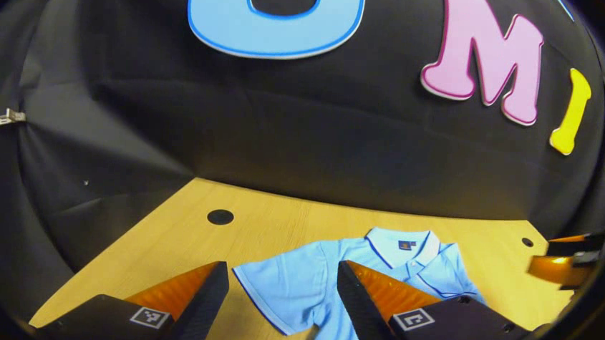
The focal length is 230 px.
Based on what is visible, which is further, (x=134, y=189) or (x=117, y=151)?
(x=134, y=189)

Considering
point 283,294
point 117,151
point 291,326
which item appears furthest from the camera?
point 117,151

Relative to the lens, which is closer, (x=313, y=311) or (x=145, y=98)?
(x=313, y=311)

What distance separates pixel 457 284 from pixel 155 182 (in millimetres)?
682

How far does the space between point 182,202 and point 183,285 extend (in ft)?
1.231

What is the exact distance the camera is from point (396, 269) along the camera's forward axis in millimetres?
347

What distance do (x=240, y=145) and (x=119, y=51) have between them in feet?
1.175

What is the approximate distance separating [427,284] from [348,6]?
0.501m

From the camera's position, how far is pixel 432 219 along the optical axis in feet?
1.603

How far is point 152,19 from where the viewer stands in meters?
0.263

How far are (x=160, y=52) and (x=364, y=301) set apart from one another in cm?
46.8

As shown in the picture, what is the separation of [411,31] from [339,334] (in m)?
0.482

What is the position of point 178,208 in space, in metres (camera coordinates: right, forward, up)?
(-0.245, 0.408, -0.089)

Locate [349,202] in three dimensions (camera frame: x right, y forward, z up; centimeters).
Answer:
(10.5, 50.5, -8.2)

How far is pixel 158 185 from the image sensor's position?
0.487 meters

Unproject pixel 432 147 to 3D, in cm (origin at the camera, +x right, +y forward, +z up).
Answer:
(24.1, 37.7, 4.6)

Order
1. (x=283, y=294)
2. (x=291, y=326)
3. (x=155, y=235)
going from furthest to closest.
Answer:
(x=155, y=235)
(x=283, y=294)
(x=291, y=326)

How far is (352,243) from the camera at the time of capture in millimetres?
416

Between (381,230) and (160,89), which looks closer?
(160,89)

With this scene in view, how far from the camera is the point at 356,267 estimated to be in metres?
0.137

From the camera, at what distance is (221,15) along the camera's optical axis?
0.266 metres

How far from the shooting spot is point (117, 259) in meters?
0.242

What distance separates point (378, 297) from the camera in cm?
9.6
